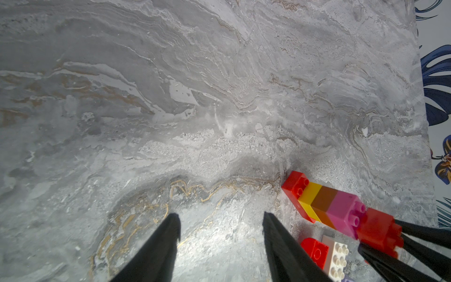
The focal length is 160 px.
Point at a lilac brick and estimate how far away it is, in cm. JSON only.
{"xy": [346, 209], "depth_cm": 16.7}
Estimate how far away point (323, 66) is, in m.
0.268
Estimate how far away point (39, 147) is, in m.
0.129
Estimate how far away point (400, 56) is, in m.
0.377
